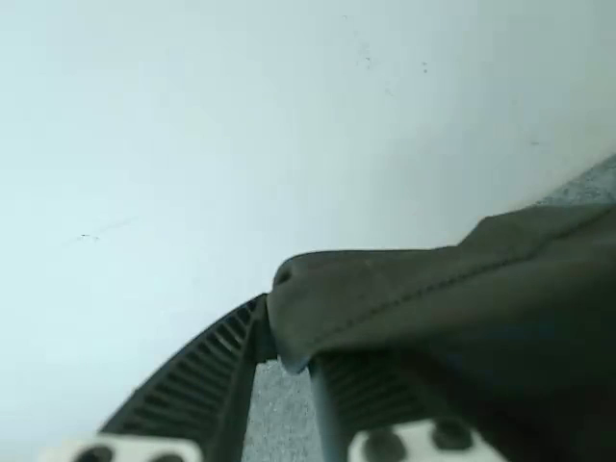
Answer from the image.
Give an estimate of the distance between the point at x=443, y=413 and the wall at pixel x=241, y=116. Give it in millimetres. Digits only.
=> 190
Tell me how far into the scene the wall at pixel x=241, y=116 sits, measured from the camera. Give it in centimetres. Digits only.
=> 23.4
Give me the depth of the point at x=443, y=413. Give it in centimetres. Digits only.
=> 8.3
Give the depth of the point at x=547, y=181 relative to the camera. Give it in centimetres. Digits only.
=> 29.1
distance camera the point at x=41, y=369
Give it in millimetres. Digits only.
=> 355
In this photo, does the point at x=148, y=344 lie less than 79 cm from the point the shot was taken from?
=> yes
